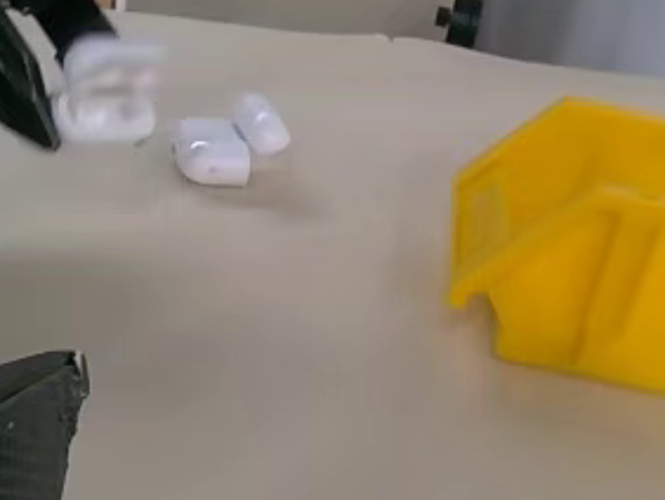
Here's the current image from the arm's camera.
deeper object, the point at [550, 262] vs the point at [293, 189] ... The point at [293, 189].
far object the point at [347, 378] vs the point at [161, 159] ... The point at [161, 159].
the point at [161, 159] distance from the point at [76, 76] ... 136 mm.
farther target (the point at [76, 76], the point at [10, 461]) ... The point at [76, 76].
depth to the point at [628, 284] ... 330 mm.
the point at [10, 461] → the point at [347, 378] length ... 243 mm.
